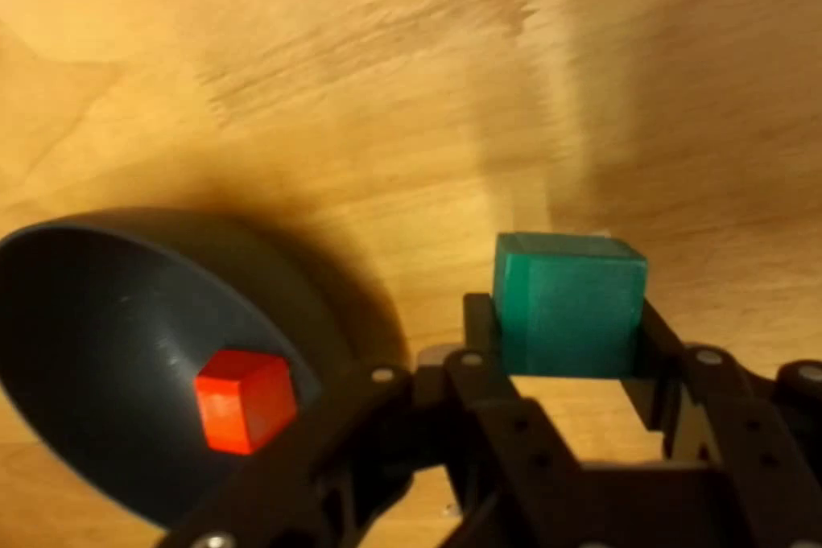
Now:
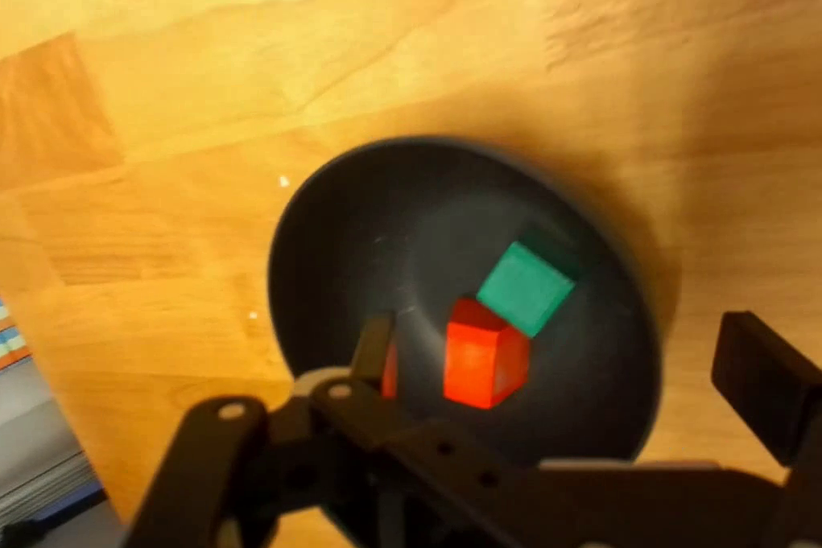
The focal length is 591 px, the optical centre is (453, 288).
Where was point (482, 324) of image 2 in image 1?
[225, 375]
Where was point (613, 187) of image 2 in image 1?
[311, 231]
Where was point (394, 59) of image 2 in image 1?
[86, 128]
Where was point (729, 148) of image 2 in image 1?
[391, 188]
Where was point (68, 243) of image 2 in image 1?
out of view
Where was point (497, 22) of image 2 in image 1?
[162, 89]
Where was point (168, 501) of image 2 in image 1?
on the gripper
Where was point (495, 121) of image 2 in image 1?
[193, 180]
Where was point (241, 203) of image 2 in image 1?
hidden
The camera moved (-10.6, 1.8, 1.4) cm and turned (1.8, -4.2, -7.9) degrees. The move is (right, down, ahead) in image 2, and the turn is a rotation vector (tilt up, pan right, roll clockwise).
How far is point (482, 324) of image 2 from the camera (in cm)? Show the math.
Match in image 1: (225, 375)
Lens distortion: small
With the camera's turn undone = (225, 375) rotated by (-1.8, 4.2, 7.9) degrees = (262, 363)
Parallax in x = 262 - 482 = -220 px
Pixels from centre = 262 - 453 = -191 px
Depth = (focal length * move right - pixels from centre * move ahead) / parallax = (591 * (-10.6) - (-191) * 1.4) / (-220) = (-6264.6 - (-267.4)) / (-220) = -5997.2 / (-220) = 27.3 cm
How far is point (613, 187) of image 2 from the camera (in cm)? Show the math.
Match in image 1: (311, 231)
Lens distortion: small
With the camera's turn undone = (311, 231) rotated by (-1.8, 4.2, 7.9) degrees = (364, 235)
Parallax in x = 364 - 613 = -249 px
Pixels from centre = 364 - 453 = -89 px
Depth = (focal length * move right - pixels from centre * move ahead) / parallax = (591 * (-10.6) - (-89) * 1.4) / (-249) = (-6264.6 - (-124.6)) / (-249) = -6140 / (-249) = 24.7 cm
